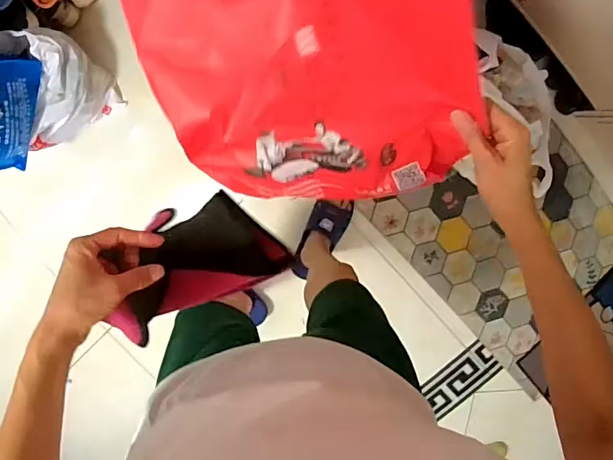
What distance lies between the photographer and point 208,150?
1.565 feet

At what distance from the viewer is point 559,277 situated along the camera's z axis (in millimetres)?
407

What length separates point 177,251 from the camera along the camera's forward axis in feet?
1.82

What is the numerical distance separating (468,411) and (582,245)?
63.4 cm

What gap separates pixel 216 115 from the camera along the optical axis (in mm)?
438

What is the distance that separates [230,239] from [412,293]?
0.98 meters

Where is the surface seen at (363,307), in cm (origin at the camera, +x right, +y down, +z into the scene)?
(8.6, 11.7, 75.4)

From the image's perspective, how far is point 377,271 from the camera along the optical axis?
144.8cm

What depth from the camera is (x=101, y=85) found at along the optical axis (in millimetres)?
1309

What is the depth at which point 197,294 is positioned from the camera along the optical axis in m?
0.55

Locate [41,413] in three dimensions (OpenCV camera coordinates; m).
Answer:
(-0.218, 0.159, 0.363)

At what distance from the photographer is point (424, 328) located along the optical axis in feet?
5.01

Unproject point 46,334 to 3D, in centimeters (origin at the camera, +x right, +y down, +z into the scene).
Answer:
(-21.3, 9.0, 37.4)

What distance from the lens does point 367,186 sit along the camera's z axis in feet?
1.61
